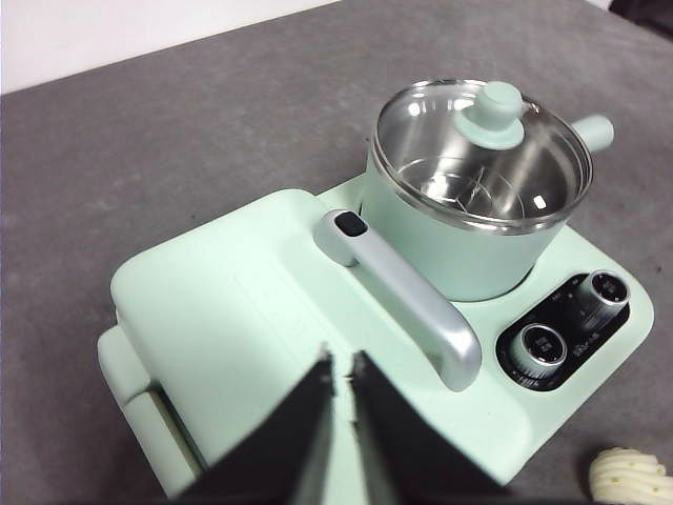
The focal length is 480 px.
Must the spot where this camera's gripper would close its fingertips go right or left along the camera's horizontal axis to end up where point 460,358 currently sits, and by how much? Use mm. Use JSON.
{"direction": "right", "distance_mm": 64}

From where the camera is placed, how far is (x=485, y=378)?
0.29 meters

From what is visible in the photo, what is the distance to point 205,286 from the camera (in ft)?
1.05

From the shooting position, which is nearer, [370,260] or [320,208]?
[370,260]

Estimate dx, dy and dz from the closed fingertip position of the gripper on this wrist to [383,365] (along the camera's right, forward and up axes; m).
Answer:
(0.023, 0.171, -0.040)

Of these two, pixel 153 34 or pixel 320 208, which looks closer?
pixel 320 208

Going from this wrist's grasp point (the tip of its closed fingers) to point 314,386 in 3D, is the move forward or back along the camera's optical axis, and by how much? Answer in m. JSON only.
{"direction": "back", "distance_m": 0.024}

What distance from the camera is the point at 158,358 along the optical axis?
289 millimetres

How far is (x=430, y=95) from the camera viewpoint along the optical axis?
1.267 ft

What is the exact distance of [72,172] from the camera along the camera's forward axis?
1.615 feet

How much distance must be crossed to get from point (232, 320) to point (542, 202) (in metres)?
0.26

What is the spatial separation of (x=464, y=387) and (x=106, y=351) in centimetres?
21.9

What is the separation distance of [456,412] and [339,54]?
55.8 cm

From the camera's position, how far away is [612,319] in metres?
0.37

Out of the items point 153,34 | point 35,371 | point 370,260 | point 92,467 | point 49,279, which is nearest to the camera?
point 370,260

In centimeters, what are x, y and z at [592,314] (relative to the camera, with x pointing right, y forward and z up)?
(18.5, 35.9, -4.5)

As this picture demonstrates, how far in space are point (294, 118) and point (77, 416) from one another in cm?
39.1

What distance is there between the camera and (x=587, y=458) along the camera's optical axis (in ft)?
1.17

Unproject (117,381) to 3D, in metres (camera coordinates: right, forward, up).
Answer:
(-0.136, 0.287, -0.077)

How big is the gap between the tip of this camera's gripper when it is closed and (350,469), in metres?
0.16

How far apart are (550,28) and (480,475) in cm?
88.2

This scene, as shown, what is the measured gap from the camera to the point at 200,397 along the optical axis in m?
0.28

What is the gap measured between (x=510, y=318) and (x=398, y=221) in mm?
117

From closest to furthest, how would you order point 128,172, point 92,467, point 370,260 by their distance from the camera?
point 370,260 < point 92,467 < point 128,172

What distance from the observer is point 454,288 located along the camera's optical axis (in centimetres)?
35.5

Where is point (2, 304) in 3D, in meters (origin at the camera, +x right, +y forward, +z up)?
(-0.281, 0.394, -0.042)

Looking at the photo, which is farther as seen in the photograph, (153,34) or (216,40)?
(216,40)
